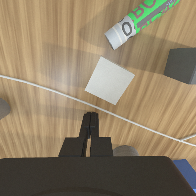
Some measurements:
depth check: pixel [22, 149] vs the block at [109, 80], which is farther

pixel [22, 149]

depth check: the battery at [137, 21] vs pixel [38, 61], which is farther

pixel [38, 61]

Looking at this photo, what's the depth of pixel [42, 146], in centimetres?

18.3

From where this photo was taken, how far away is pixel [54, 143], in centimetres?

17.9

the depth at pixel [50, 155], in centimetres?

19.3

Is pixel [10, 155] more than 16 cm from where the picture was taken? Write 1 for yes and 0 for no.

1

